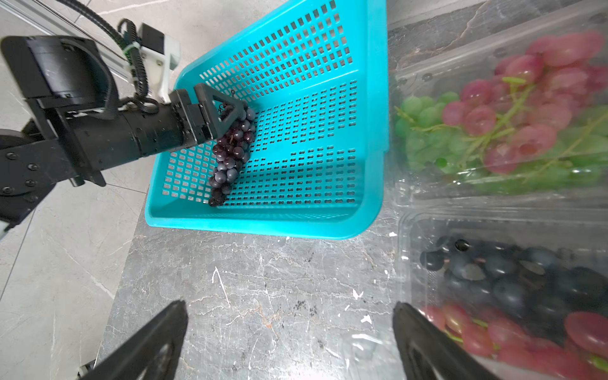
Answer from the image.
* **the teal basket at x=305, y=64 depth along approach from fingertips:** 294 mm.
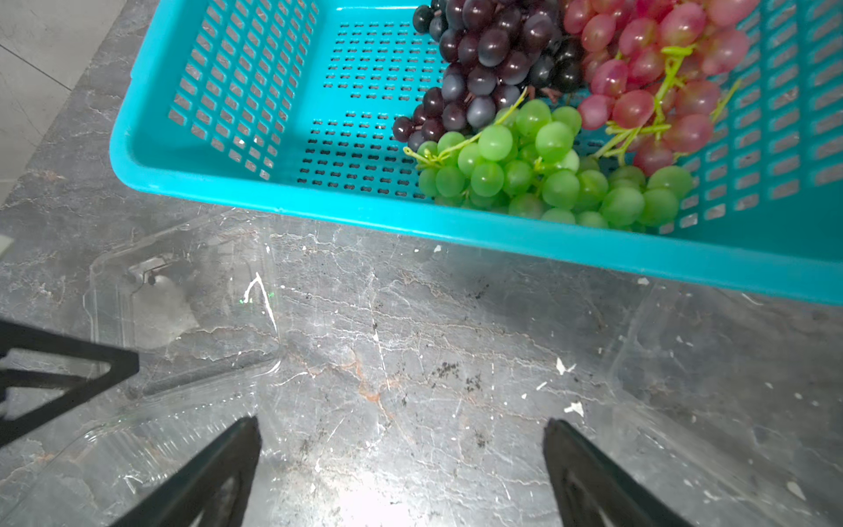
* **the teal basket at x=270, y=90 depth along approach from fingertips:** 217 mm.
